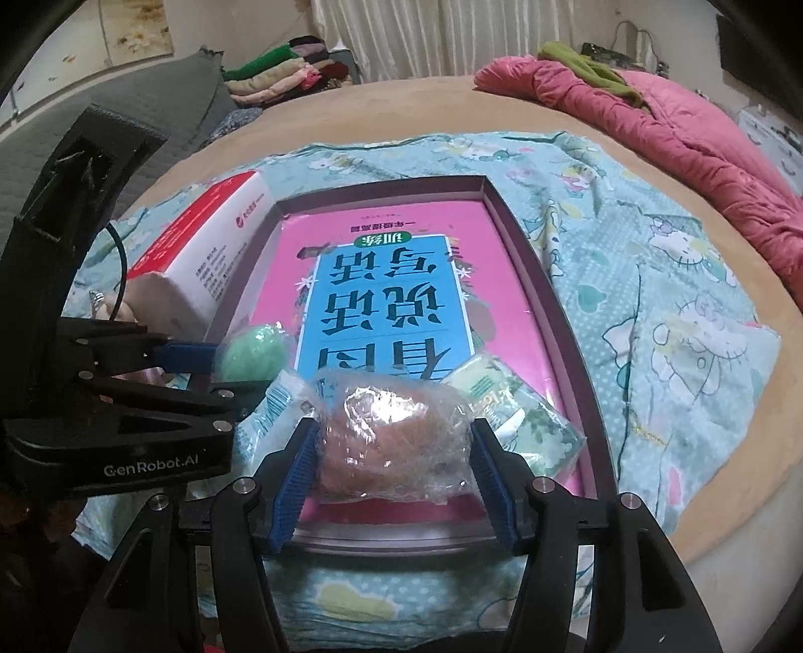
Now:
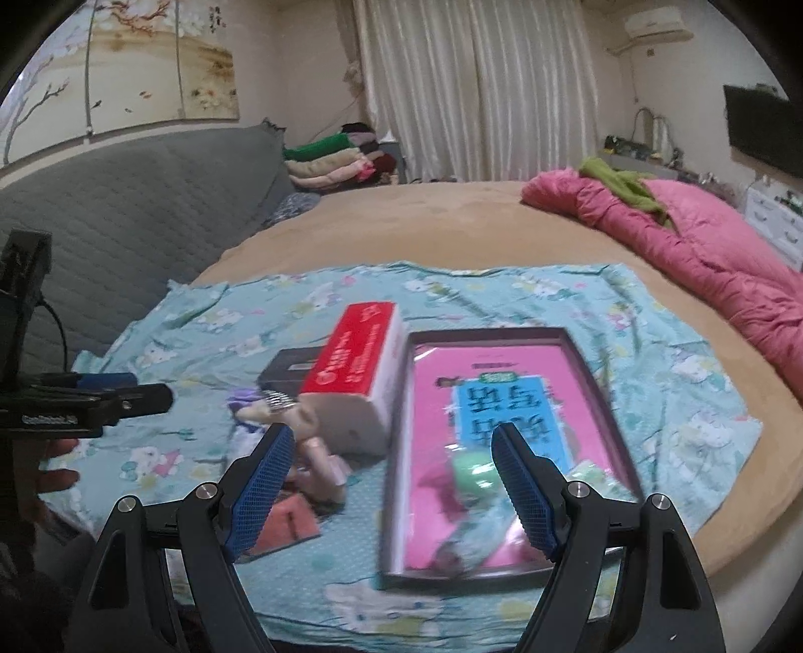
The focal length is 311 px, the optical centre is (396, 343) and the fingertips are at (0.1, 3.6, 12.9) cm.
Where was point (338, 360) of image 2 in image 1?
[161, 241]
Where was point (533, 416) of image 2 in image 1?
[419, 284]
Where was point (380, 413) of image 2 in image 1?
[185, 292]
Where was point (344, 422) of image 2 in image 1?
[161, 309]
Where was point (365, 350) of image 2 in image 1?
[189, 223]
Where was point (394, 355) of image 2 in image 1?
[239, 225]
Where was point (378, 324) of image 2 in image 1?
[221, 194]
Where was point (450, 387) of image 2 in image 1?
[315, 257]
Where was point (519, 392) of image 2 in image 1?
[407, 254]
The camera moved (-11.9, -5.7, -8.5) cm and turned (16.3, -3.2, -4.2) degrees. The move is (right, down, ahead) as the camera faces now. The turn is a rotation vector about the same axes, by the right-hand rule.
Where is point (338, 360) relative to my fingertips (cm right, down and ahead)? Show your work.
Same point in image 1: (161, 241)
Lens distortion: too large to triangulate
Estimated depth ≈ 30.6 cm
Right of the camera = (x - centre x) · depth / focal length = (338 - 396) · 30.6 / 311 = -5.7 cm
Down from the camera = (y - centre y) · depth / focal length = (360 - 343) · 30.6 / 311 = 1.7 cm
Offset = (right, down, depth) - fingertips = (-5.7, 1.7, 30.6) - (0.1, 3.6, 12.9) = (-5.8, -1.9, 17.7) cm
Between the fingers? no
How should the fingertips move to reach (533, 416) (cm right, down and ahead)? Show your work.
Same point in image 1: (419, 284)
Lens distortion: too large to triangulate
Estimated depth ≈ 31.2 cm
Right of the camera ≈ 15.1 cm
Down from the camera ≈ 7.9 cm
Offset = (right, down, depth) - fingertips = (15.1, 7.9, 31.2) - (0.1, 3.6, 12.9) = (15.0, 4.3, 18.3) cm
Between the fingers? no
